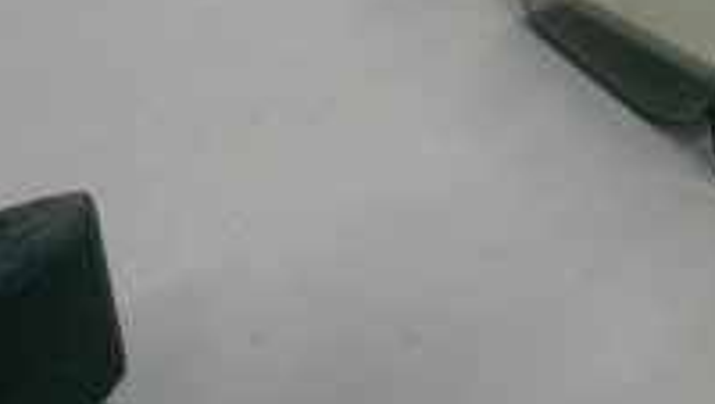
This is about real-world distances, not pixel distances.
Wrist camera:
Prompt: I'm wondering how far the spot at (548, 66) is from the spot at (380, 180). No need to be exact. Say it as you would aloud.
Response: Five centimetres.

Prompt: Is the spot at (380, 180) nearer to the point the photo was taken from than the spot at (248, 33)?
Response: Yes.

Prompt: Estimate the camera's range to the spot at (166, 62). No need to be exact. Say it as you would aloud.
Response: Eighteen centimetres.

Prompt: Determine whether the spot at (548, 66) or the spot at (455, 337) is closer to the camera.
Response: The spot at (455, 337).

Prompt: From the viewpoint of this shot, is the spot at (591, 370) under 20 centimetres away?
Response: Yes.

